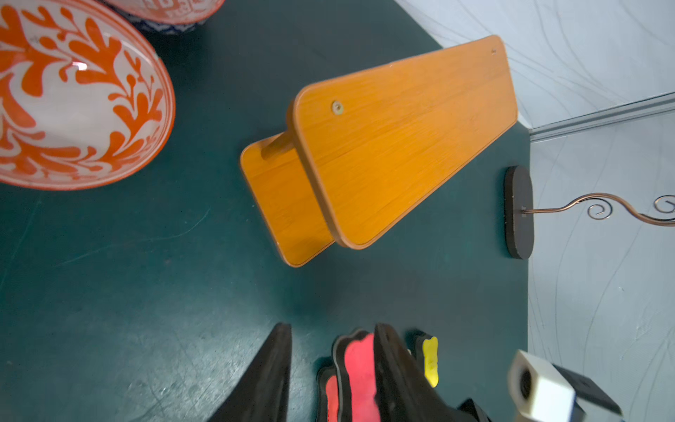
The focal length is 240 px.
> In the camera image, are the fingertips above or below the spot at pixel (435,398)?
Above.
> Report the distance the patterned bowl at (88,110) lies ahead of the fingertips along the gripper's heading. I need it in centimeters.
Roughly 12.3 centimeters.
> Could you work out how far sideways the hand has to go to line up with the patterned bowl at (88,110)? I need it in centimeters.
Left by 18.2 centimeters.
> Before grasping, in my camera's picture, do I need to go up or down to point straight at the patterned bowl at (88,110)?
Up.
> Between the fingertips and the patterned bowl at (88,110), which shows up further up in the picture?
The patterned bowl at (88,110).
